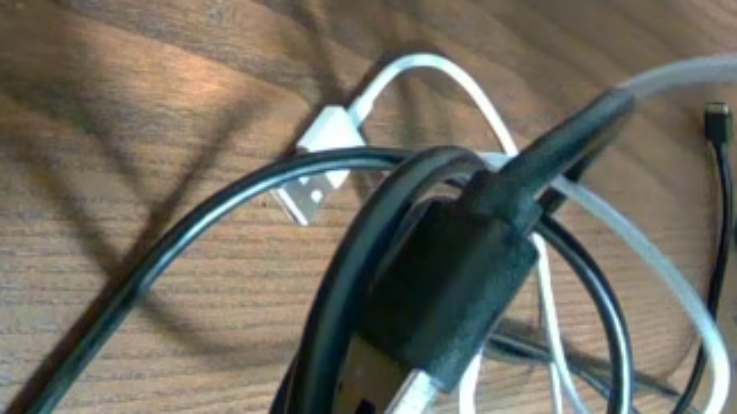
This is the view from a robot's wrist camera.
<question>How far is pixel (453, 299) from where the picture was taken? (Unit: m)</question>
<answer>0.085 metres, roughly.</answer>
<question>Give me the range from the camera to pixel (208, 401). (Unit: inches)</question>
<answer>Around 6.2 inches.</answer>
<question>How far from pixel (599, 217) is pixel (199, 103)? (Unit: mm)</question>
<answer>They're about 181 millimetres apart.</answer>
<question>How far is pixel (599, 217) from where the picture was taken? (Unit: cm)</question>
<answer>28.2 centimetres or so.</answer>
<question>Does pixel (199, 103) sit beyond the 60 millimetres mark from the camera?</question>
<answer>yes</answer>
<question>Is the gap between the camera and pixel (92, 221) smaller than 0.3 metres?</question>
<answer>yes</answer>
